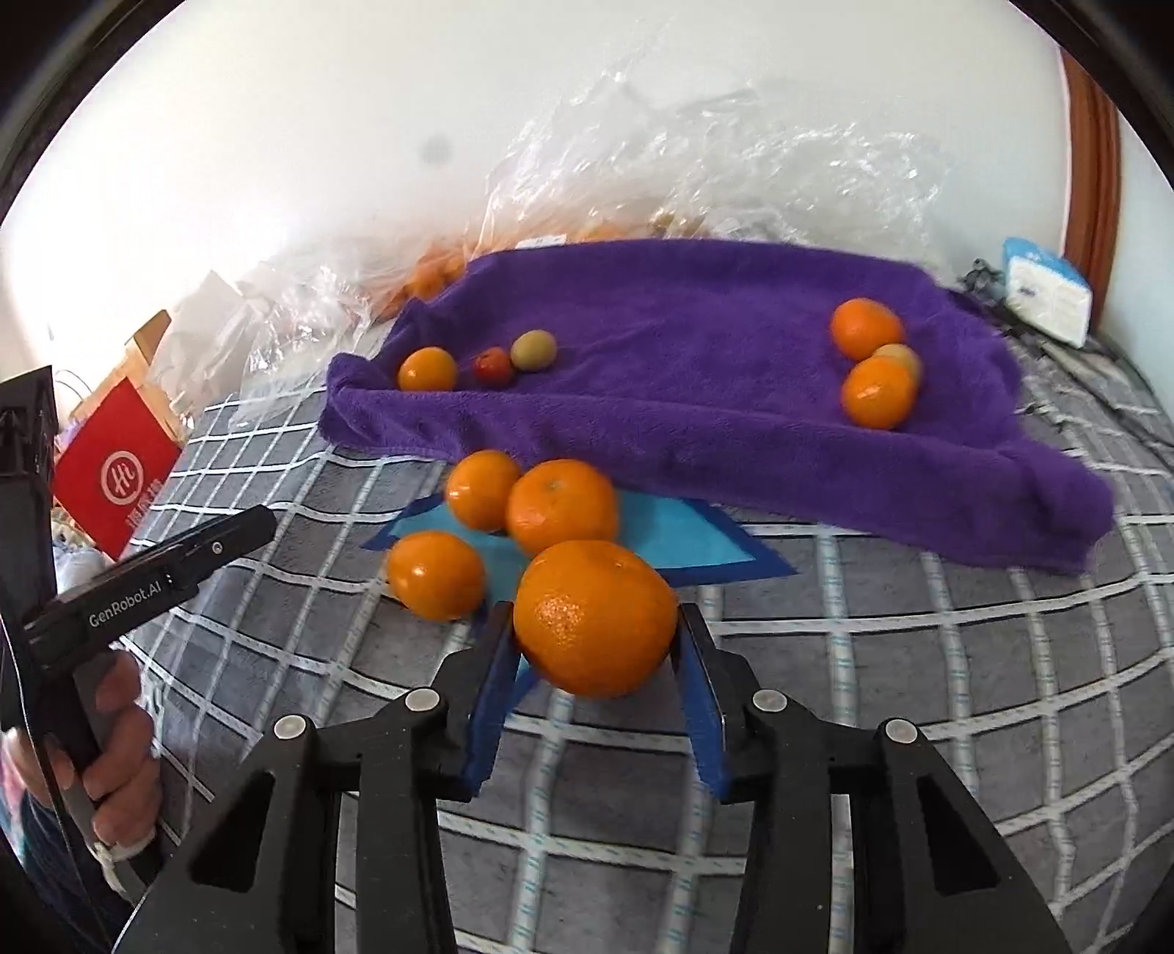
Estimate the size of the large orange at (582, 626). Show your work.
True size ≈ 3.6 cm
Edges: (539, 670), (646, 563)
Apparent size = √((646 - 539)² + (670 - 563)²) = 151 px
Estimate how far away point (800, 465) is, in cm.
14.3
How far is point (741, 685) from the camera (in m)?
0.080
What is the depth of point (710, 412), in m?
0.149
